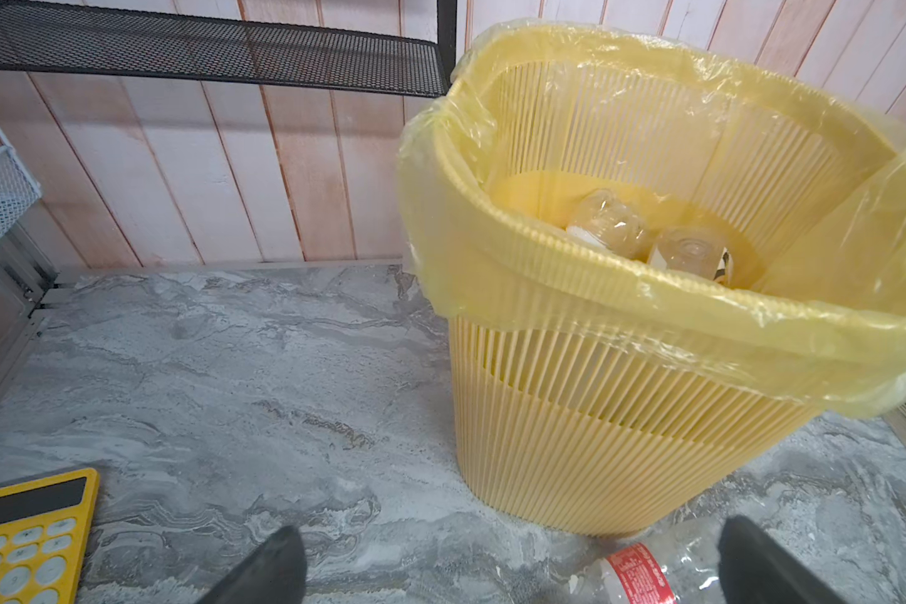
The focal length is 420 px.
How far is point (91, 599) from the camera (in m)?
0.30
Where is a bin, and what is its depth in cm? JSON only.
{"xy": [635, 376], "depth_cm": 18.4}
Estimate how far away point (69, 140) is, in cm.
41.7
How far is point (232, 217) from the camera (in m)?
0.50
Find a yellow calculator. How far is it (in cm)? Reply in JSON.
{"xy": [33, 509], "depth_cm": 31.5}
